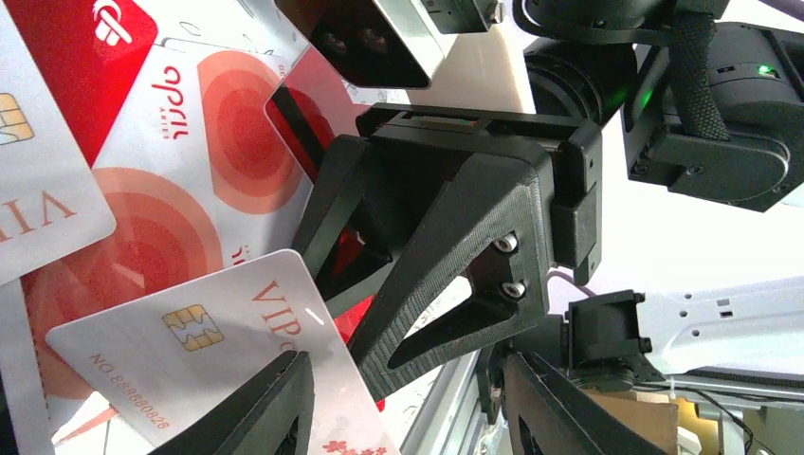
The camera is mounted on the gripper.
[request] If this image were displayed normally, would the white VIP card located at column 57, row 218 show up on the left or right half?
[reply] left
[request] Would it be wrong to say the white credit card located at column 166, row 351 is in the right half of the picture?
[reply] yes
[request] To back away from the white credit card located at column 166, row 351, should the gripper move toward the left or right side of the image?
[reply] right
